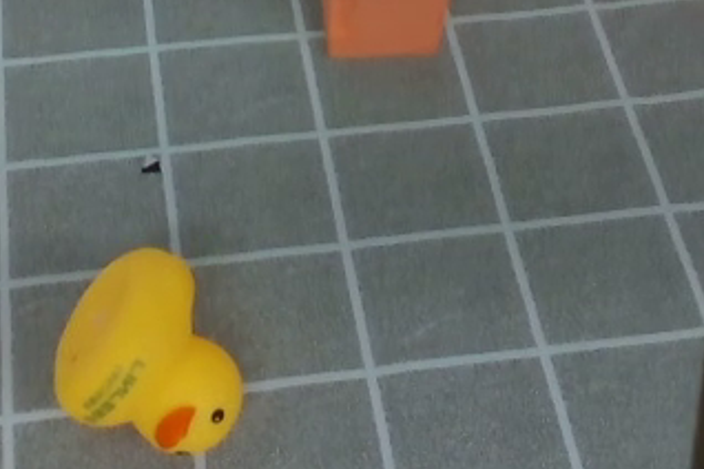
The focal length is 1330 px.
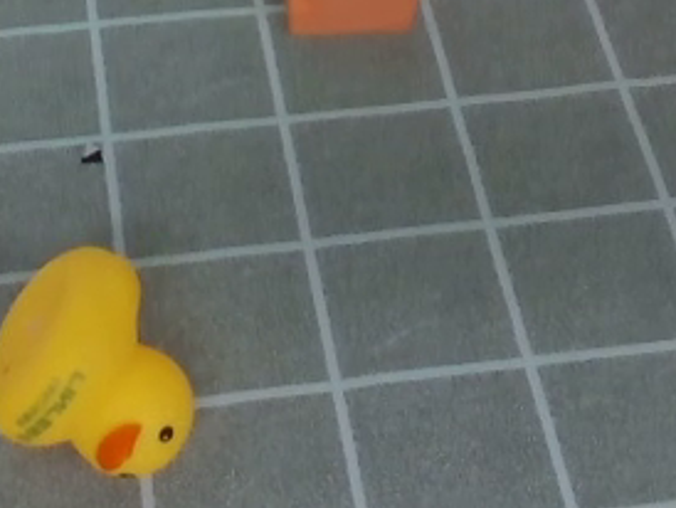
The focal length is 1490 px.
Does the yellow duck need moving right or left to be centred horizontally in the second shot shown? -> Right.
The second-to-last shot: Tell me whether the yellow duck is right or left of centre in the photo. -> Left.
